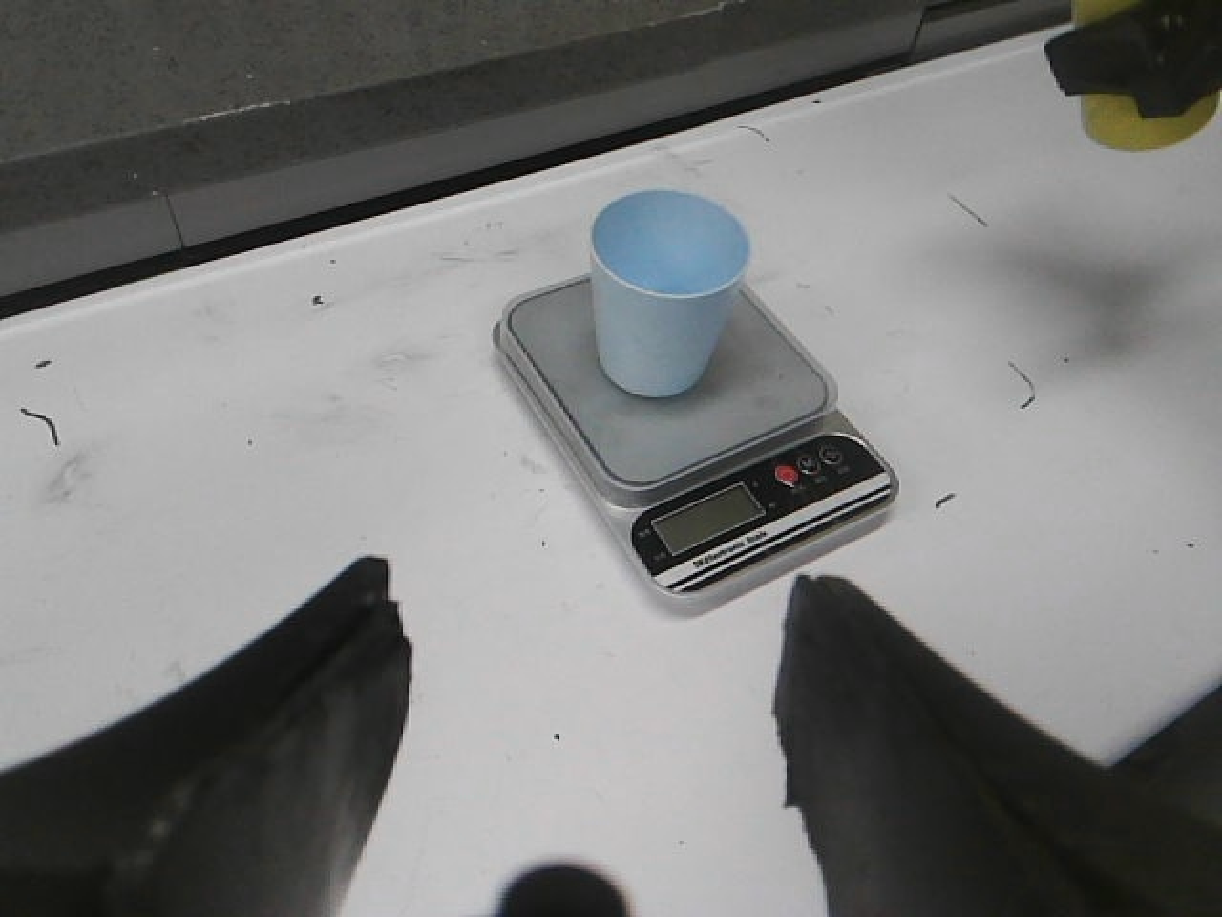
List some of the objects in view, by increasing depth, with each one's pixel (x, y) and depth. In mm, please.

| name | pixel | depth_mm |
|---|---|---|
| silver digital kitchen scale | [713, 490] | 459 |
| light blue cup | [669, 268] | 473 |

